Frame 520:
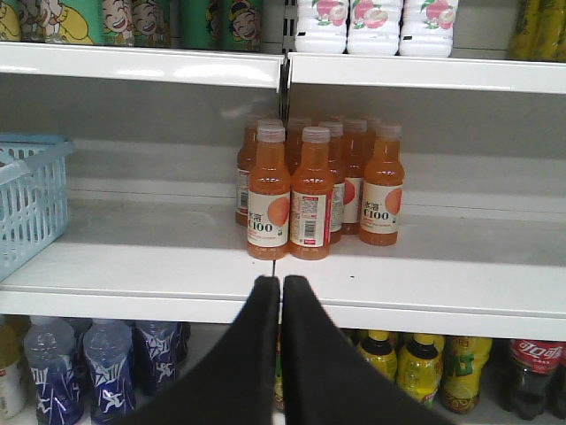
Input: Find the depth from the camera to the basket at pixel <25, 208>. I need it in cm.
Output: 59.5 centimetres
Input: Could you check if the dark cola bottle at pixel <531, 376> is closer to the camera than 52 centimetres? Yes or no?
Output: no
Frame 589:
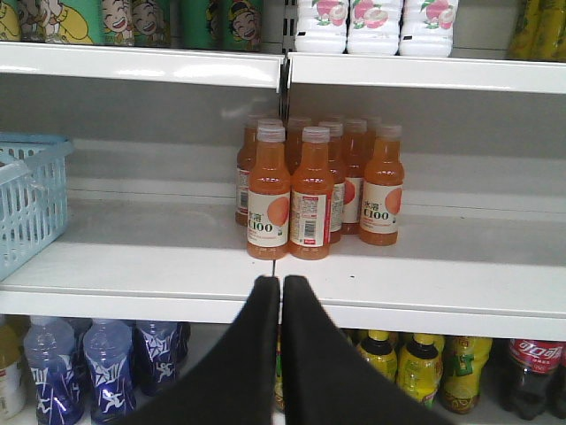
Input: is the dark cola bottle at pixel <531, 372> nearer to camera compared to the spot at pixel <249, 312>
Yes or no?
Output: no
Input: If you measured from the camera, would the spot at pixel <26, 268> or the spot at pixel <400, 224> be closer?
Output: the spot at pixel <26, 268>
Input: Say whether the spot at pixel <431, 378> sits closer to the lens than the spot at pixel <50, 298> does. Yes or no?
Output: no
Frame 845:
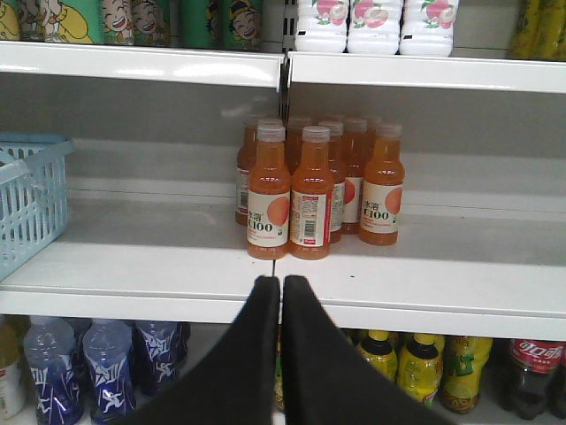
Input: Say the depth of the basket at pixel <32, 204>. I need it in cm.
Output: 61.0 centimetres
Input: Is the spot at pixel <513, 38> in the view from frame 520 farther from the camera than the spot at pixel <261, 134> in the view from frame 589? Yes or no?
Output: yes
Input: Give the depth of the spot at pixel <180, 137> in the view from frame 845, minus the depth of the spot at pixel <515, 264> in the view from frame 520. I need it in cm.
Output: 15.8 centimetres
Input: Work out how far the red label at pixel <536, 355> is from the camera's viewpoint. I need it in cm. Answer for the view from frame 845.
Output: 73.0 centimetres
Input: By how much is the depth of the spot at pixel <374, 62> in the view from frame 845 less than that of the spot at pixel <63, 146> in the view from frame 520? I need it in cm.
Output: 20.9 centimetres
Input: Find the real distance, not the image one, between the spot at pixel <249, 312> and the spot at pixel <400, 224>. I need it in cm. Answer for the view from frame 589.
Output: 76.2 centimetres
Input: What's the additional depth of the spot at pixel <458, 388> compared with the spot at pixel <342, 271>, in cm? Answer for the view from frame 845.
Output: 12.1 centimetres
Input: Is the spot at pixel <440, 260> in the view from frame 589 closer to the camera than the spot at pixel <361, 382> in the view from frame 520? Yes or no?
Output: no
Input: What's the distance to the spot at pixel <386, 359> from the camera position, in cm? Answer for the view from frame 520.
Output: 66.6 centimetres
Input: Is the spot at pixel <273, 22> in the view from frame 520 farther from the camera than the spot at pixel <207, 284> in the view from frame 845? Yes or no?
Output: yes
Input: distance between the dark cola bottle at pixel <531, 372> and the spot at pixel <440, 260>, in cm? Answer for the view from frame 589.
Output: 26.3 centimetres
